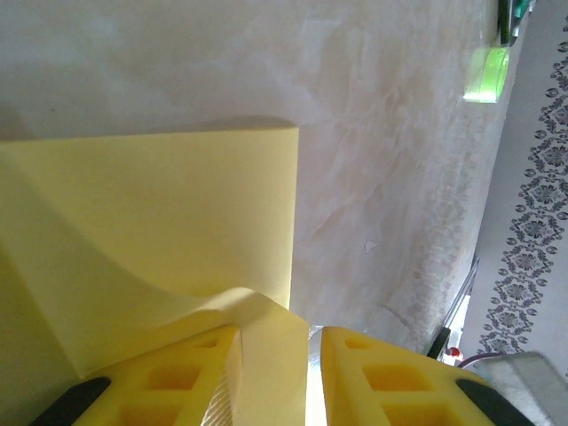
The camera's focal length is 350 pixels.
Of the pair point (x=528, y=37) and the paper at (x=161, y=204), the one farther out is point (x=528, y=37).
Straight-line distance, the paper at (x=161, y=204) to point (x=528, y=37): 626 mm.
From where the picture was taken, point (x=216, y=161) is about 80 mm away.
Out of point (x=358, y=377) and point (x=532, y=305), the one further from the camera is point (x=532, y=305).
Seen from the camera, of point (x=407, y=139) and point (x=181, y=56) the further one is point (x=407, y=139).
